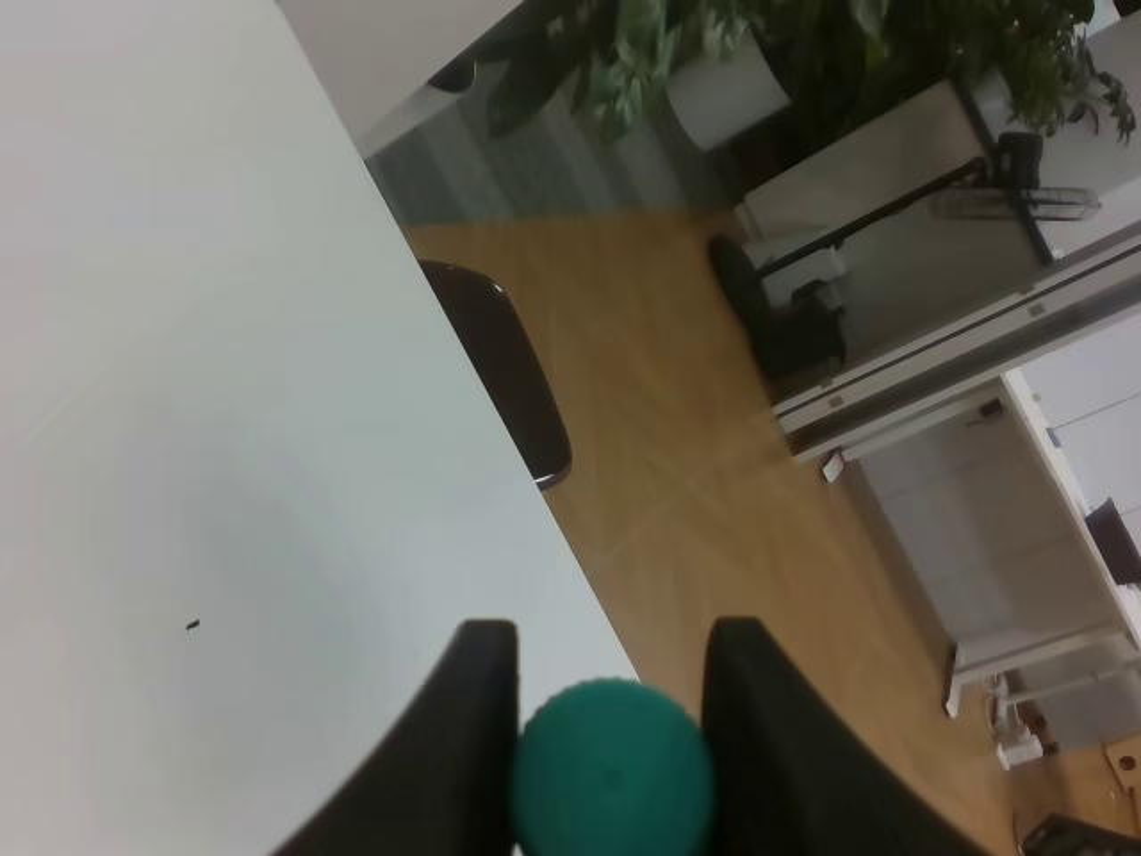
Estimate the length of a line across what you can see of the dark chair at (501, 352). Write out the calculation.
True span: about 27.0 cm
Edge pixels: (456, 266), (566, 474)
Span in the image = sqrt((566 - 456)^2 + (474 - 266)^2) = 235 px
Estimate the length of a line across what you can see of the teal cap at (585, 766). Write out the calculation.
True span: about 1.9 cm
Edge pixels: (514, 766), (710, 766)
Span in the image = 710 - 514 = 196 px
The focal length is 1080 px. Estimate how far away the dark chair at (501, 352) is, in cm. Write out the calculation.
Depth = focal length * true span / span in the image = 1080 * 27.0 / 235 = 124.1 cm
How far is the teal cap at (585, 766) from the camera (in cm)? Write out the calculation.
Depth = focal length * true span / span in the image = 1080 * 1.9 / 196 = 10.5 cm
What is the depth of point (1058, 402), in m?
3.93
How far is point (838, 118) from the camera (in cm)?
402.7
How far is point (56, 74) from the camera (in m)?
0.40
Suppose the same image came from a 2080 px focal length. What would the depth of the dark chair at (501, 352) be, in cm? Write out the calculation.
Depth = focal length * true span / span in the image = 2080 * 27.0 / 235 = 239.0 cm
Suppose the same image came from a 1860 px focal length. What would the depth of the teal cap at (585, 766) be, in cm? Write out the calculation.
Depth = focal length * true span / span in the image = 1860 * 1.9 / 196 = 18.0 cm
